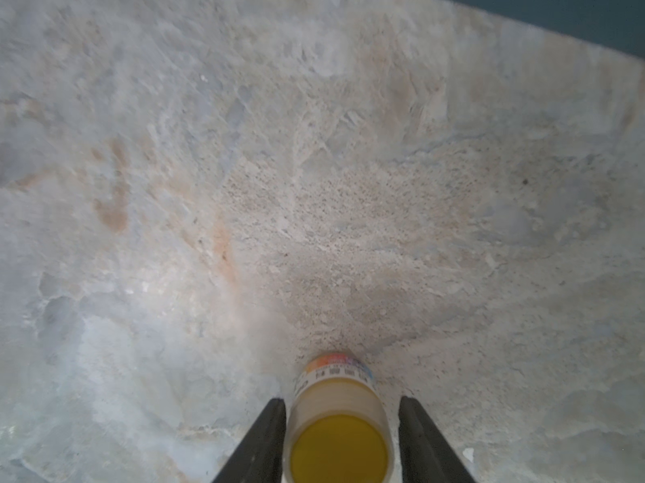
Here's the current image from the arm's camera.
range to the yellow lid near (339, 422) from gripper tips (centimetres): 1.8
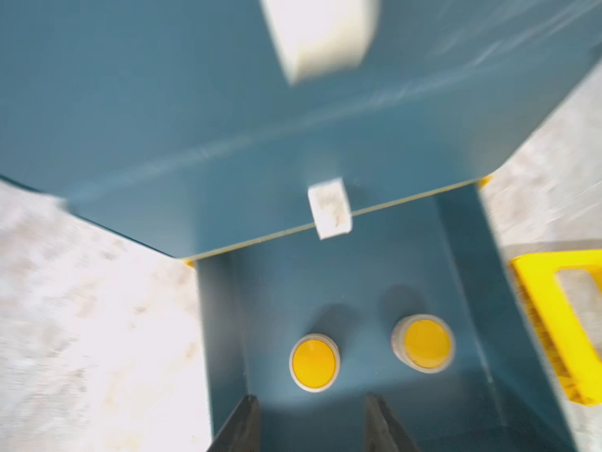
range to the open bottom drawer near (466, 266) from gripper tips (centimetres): 15.6
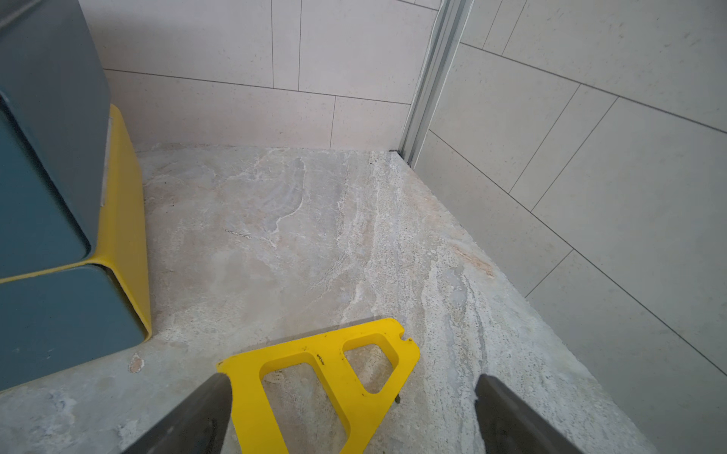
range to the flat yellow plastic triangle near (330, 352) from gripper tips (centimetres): 8.5
